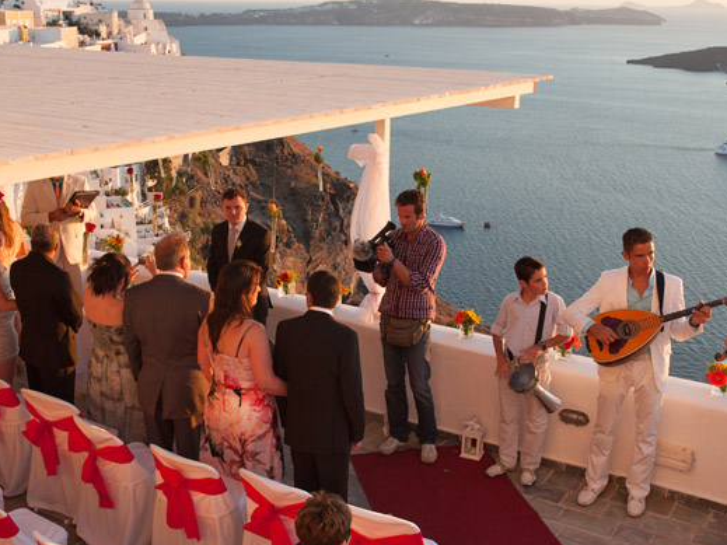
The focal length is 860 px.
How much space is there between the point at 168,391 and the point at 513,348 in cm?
229

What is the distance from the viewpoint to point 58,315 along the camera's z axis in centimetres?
561

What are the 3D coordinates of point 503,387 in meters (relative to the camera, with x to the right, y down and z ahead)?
(0.96, 0.79, 5.96)

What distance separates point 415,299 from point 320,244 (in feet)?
210

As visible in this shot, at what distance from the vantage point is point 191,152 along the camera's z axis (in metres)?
5.69

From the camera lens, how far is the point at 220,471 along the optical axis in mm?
5095

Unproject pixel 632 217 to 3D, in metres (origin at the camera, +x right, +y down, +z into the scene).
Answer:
(22.89, -4.66, 74.70)

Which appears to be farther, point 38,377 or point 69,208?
point 69,208

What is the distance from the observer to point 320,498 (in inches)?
136

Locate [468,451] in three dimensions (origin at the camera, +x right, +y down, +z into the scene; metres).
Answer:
(0.76, 1.30, 6.25)

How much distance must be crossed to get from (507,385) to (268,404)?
1.82 meters

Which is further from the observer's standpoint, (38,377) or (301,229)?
(301,229)

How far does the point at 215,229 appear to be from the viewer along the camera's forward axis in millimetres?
6146

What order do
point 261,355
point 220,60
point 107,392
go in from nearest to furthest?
point 261,355
point 107,392
point 220,60

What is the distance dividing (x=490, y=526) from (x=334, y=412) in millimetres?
1438

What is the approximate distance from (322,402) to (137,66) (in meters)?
7.24

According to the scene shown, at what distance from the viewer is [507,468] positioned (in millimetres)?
6046

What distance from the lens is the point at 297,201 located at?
71.2m

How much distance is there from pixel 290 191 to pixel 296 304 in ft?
218

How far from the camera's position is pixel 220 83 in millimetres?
8511

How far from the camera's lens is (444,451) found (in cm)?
632

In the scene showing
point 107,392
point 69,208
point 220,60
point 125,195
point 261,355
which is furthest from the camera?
point 125,195

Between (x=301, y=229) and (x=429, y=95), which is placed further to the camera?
(x=301, y=229)
